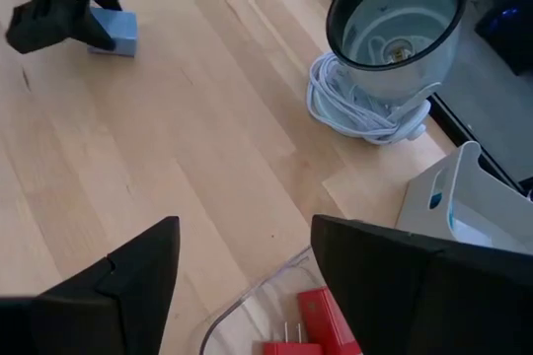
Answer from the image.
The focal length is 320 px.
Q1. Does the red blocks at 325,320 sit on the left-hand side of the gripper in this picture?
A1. No

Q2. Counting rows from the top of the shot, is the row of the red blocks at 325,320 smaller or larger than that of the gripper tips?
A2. Larger

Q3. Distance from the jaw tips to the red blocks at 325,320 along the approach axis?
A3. 4.5 in

